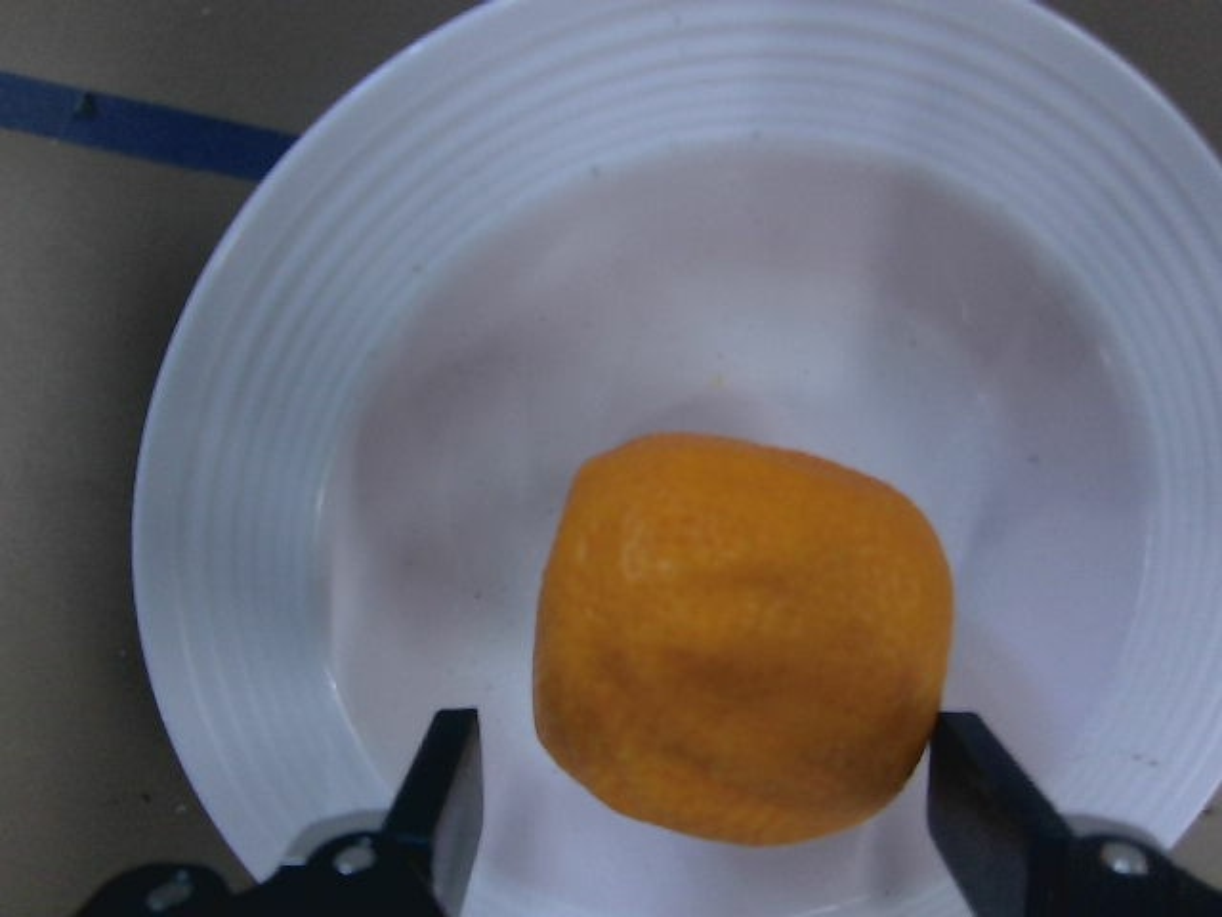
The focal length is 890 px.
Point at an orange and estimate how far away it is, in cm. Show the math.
Position in the image: (745, 629)
Edge pixels: (540, 603), (941, 681)
Span in the image = √((941 - 540)² + (681 - 603)²) = 409 px
Real span ≈ 6.7 cm
Distance from the camera = focal length · real span / span in the image = 890 · 6.7 / 409 = 14.6 cm
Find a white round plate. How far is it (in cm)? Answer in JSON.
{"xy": [898, 239], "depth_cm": 16.6}
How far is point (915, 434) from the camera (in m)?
0.192
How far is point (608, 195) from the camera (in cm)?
15.8
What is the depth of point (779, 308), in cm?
17.8
